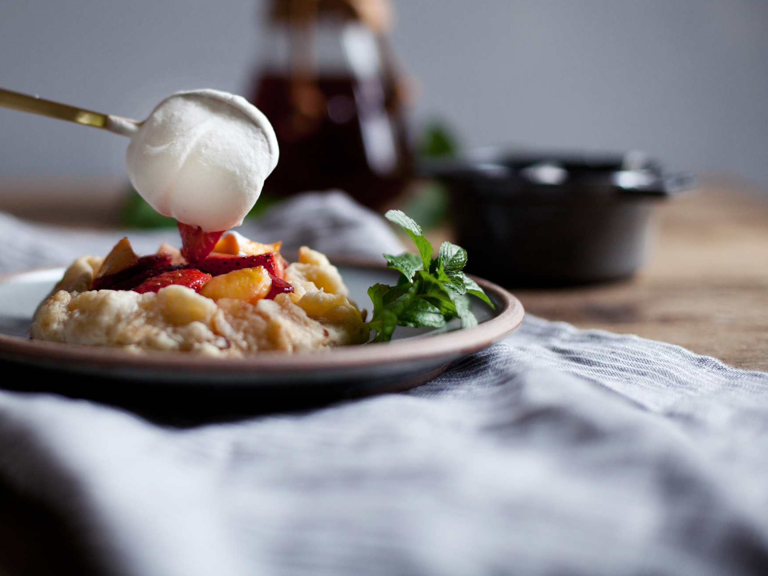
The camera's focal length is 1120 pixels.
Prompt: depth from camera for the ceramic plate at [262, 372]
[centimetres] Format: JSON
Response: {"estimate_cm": 33.4}

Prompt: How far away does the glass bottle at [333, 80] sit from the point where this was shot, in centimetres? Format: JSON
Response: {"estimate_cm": 68.3}

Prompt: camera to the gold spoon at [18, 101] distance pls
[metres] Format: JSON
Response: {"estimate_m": 0.445}

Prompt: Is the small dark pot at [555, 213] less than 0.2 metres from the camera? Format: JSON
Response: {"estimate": false}

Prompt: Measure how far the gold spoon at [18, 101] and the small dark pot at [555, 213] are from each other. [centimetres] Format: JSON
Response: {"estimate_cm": 26.7}

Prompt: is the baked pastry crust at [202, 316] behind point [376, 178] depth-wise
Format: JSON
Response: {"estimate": false}

